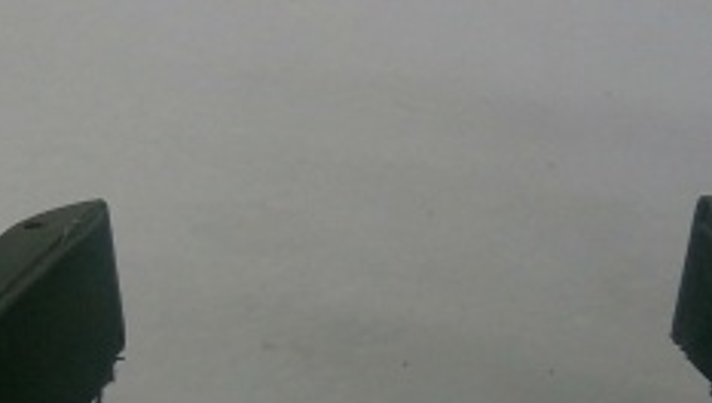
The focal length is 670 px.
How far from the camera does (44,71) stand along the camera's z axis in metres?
0.182

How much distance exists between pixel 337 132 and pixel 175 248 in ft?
0.159

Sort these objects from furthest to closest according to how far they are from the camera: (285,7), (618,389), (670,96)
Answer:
(285,7)
(670,96)
(618,389)

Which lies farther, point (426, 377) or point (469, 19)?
point (469, 19)

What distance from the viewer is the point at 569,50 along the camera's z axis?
177 millimetres

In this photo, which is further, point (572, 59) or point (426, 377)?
point (572, 59)

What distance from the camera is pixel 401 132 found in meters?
0.165

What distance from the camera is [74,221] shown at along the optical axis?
0.089 m

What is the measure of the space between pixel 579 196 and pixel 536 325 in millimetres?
34

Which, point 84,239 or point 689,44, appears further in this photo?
point 689,44

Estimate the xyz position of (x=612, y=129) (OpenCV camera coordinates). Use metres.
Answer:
(0.062, -0.017, 0.163)

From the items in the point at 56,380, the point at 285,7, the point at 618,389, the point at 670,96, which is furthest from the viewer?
the point at 285,7

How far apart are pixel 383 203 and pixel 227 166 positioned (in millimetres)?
39

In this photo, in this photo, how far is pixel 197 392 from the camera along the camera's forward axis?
13.2 centimetres

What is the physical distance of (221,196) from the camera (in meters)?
0.157

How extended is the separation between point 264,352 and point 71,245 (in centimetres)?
6.0

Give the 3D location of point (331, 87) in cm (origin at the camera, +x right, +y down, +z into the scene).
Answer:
(-0.6, -3.0, 17.4)

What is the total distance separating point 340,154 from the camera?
162mm

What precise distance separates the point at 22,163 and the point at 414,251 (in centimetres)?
10.0

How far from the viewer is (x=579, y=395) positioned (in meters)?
0.128

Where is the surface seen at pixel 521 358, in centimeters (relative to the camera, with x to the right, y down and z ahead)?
(3.3, 3.2, 13.3)

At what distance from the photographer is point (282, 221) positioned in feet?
0.501

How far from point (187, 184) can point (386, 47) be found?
2.55 inches
